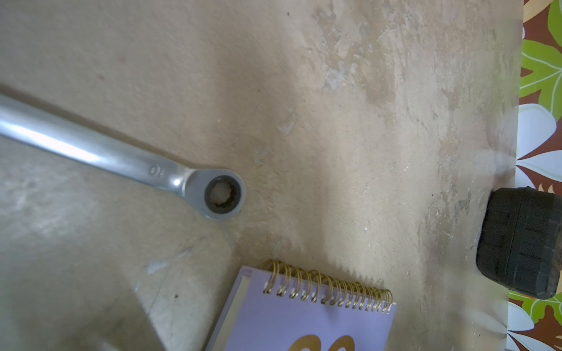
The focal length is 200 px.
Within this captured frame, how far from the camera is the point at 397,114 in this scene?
0.131 meters

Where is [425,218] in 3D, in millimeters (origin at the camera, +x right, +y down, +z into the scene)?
(116, 32, 157)

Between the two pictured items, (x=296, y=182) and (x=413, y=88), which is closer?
(x=296, y=182)

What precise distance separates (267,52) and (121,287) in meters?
0.093

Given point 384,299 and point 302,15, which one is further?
point 384,299

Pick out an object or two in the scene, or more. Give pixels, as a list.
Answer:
- black case (521,239)

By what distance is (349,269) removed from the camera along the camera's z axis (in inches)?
4.75

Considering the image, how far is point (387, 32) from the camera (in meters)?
0.118

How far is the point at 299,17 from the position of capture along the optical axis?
0.279 ft

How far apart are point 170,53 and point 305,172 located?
0.068 meters

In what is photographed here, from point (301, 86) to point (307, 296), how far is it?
0.092 m

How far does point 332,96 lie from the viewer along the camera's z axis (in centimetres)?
9.9

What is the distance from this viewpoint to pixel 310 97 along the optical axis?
0.092 metres

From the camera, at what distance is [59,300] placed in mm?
55

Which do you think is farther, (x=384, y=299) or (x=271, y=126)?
(x=384, y=299)

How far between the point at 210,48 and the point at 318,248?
0.098 metres

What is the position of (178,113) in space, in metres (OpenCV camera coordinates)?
(-0.034, -0.019, 0.064)

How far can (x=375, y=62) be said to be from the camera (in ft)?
0.377
